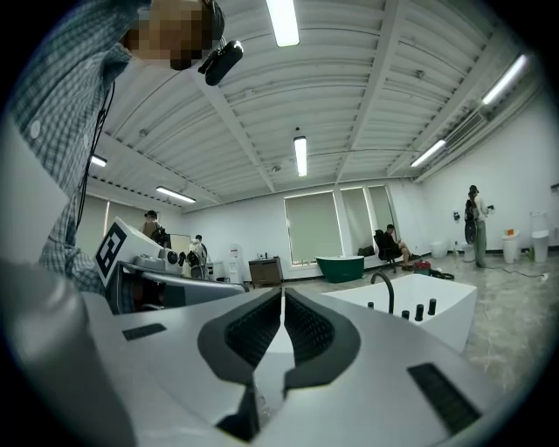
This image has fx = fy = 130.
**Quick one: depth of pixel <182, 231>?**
Depth: 4336 millimetres.

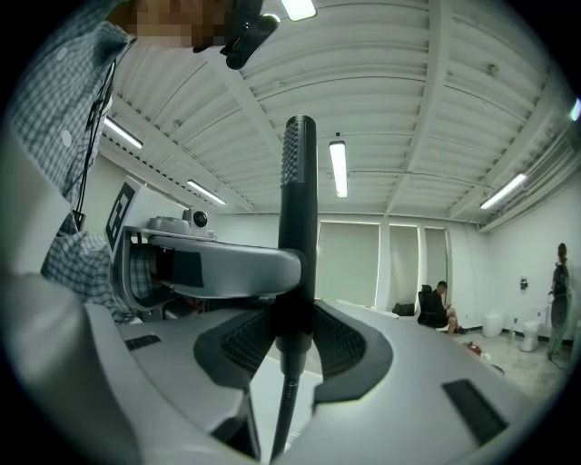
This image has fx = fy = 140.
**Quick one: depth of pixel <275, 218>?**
Depth: 4094 millimetres.

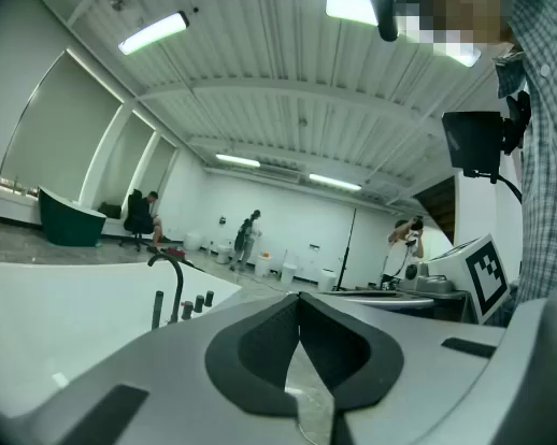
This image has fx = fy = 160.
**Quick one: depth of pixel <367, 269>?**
Depth: 4321 millimetres.

